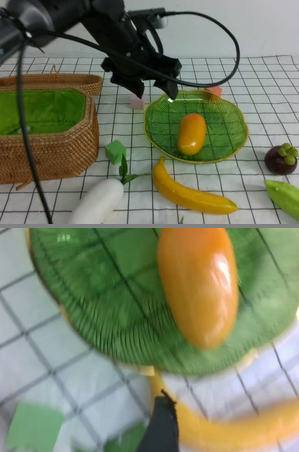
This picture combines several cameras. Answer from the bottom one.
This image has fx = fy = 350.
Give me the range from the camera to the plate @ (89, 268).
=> 11.0 inches
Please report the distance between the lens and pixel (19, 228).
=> 10.5 inches
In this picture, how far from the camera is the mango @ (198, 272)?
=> 9.9 inches
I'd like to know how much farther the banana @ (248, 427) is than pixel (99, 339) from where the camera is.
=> 2.4 inches
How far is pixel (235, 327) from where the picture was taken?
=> 12.1 inches
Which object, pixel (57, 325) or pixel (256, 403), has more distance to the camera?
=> pixel (256, 403)
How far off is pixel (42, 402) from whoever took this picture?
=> 11.0 inches
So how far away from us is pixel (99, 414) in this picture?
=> 11.7 inches
